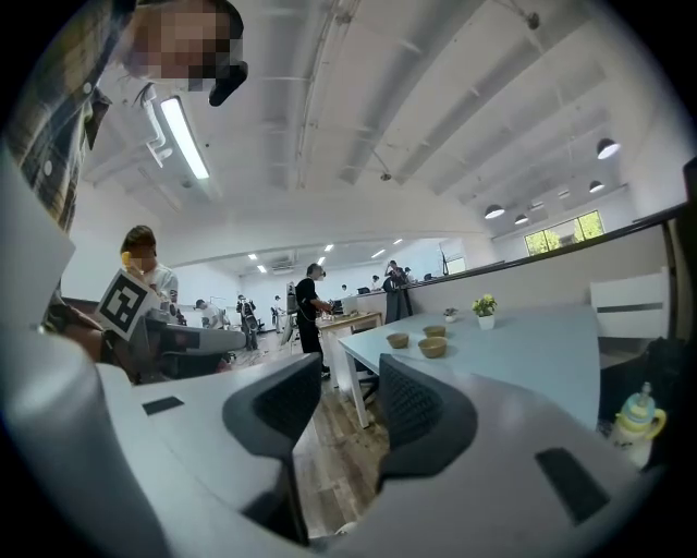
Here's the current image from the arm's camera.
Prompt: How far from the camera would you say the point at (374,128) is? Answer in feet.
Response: approximately 7.5 feet

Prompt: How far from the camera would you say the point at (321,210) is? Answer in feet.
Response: approximately 10.9 feet

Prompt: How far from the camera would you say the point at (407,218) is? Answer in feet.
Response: approximately 13.5 feet

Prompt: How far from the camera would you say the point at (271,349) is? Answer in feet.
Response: approximately 12.5 feet

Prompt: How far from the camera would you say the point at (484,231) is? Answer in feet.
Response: approximately 16.2 feet

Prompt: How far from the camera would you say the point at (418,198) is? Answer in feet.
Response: approximately 14.3 feet

